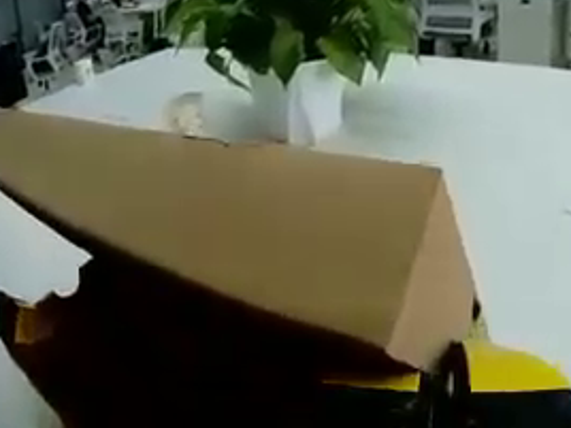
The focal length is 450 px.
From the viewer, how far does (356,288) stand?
0.082 meters

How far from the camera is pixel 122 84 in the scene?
1.301 metres

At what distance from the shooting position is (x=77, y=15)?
16.674 ft

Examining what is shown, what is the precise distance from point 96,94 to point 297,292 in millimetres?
1329

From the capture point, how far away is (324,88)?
665mm

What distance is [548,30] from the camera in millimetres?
2454

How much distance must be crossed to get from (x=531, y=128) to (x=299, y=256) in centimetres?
65.3

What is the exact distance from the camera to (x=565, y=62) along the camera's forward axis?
272.8cm

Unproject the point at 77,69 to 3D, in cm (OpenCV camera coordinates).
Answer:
(-76.4, -44.4, 141.4)

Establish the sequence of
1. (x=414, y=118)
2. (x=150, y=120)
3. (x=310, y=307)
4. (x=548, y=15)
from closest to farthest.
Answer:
1. (x=310, y=307)
2. (x=414, y=118)
3. (x=150, y=120)
4. (x=548, y=15)

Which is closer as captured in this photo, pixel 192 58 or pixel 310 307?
pixel 310 307

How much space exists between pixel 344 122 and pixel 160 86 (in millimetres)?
656

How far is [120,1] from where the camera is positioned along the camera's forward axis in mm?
5285

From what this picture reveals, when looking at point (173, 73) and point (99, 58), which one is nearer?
point (173, 73)

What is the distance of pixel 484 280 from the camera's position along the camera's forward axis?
1.202 ft

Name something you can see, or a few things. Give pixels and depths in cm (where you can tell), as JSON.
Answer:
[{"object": "potted plant", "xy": [288, 28], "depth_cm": 53.4}, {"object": "shoe-box lid", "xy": [239, 224]}]

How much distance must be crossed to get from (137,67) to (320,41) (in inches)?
45.51

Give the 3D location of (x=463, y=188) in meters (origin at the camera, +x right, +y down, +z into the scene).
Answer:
(0.208, -0.028, 0.501)
